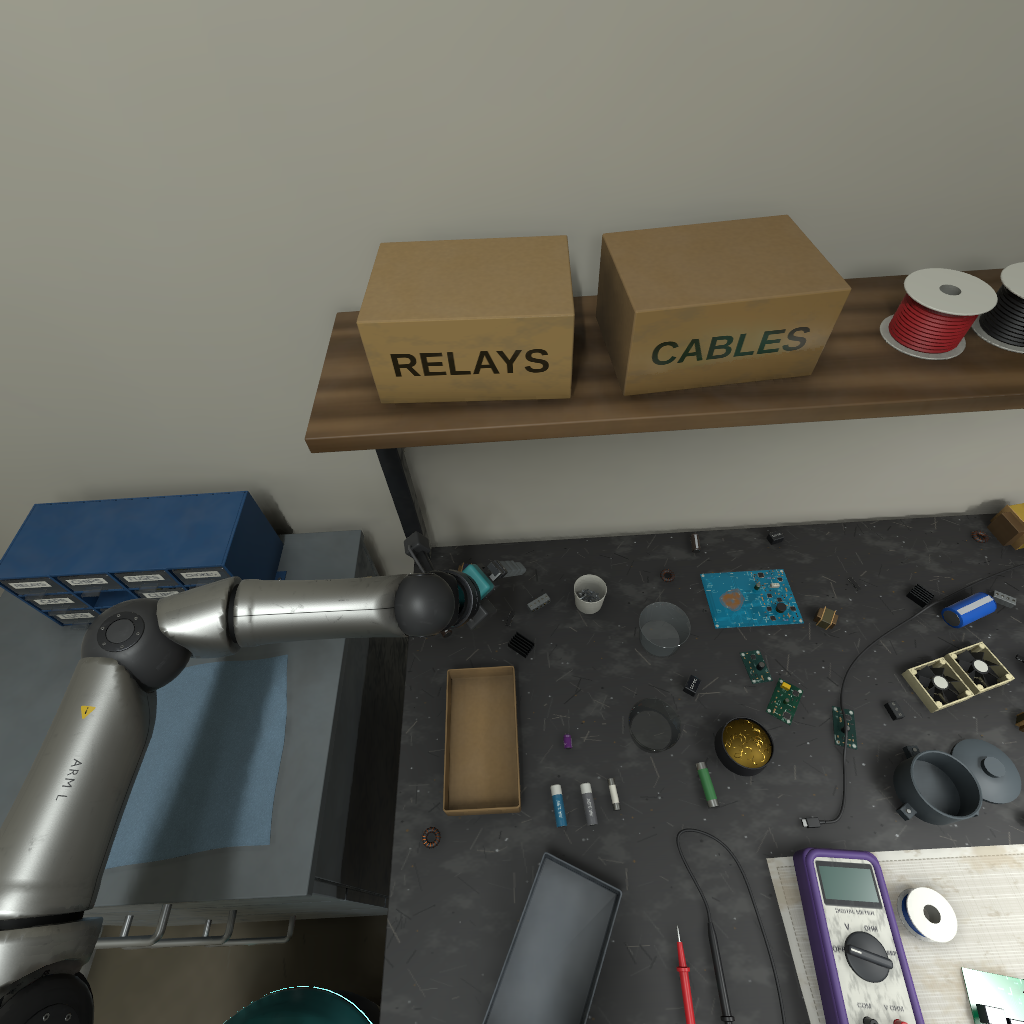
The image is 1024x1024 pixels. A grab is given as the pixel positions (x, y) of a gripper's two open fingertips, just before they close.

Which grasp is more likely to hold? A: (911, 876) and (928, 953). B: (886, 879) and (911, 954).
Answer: A

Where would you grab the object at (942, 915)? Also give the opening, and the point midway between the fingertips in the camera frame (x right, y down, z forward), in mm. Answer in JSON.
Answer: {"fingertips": [[908, 878], [938, 953]], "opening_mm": 71, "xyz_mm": [481, 471, 658]}

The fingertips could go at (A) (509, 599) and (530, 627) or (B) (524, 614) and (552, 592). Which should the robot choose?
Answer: B

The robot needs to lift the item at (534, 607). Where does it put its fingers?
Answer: [[525, 613], [551, 593]]

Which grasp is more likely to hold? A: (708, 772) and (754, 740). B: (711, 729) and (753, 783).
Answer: B

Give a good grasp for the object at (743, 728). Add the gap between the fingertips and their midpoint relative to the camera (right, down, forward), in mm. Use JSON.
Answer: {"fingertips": [[717, 721], [769, 775]], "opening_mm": 90, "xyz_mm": [318, 325, 775]}

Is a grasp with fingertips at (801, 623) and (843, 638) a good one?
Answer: No

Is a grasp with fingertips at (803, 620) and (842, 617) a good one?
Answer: Yes

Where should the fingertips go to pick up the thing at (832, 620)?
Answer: [[806, 614], [840, 625]]

